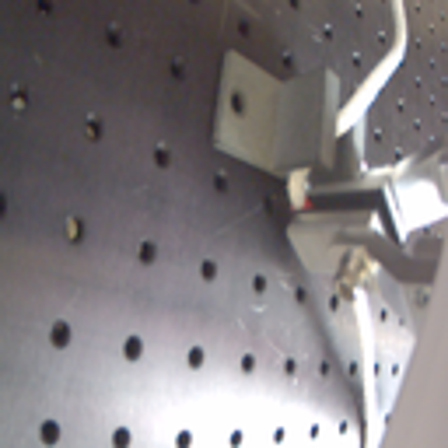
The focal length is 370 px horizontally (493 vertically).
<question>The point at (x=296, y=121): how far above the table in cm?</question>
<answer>1.5 cm</answer>
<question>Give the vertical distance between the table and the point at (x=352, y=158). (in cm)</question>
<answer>2.4 cm</answer>
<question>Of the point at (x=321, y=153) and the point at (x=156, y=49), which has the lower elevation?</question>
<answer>The point at (x=156, y=49)</answer>
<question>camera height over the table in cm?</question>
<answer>11.3 cm</answer>
